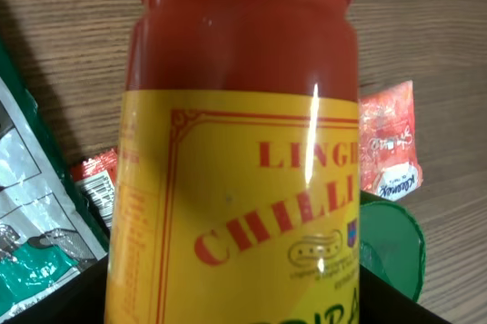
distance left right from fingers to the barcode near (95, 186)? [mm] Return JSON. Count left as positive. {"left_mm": 62}
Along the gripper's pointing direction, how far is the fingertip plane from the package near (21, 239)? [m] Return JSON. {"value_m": 0.027}
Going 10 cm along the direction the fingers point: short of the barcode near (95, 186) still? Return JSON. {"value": false}
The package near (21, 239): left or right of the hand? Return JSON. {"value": "left"}
